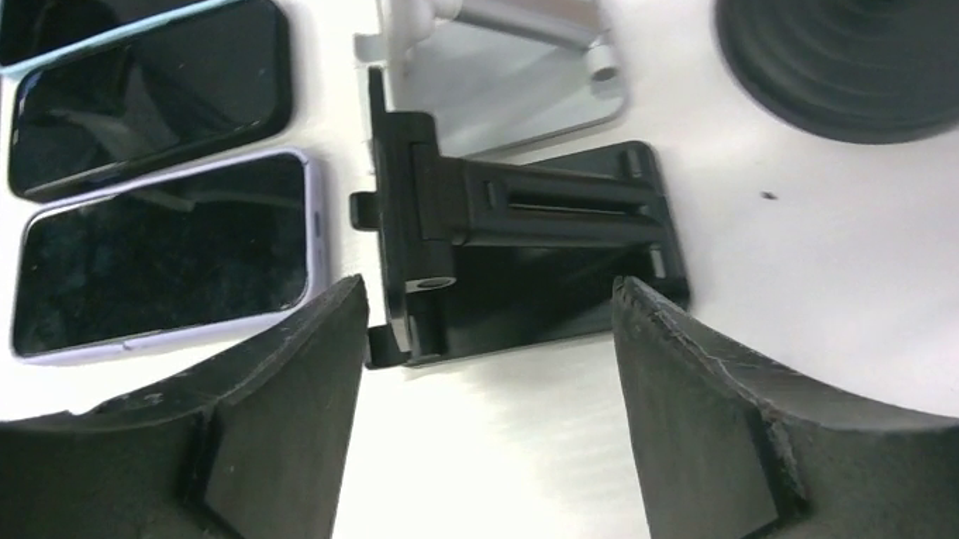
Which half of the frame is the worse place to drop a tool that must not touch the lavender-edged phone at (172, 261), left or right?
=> Left.
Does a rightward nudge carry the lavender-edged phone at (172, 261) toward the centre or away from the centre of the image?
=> Toward the centre.
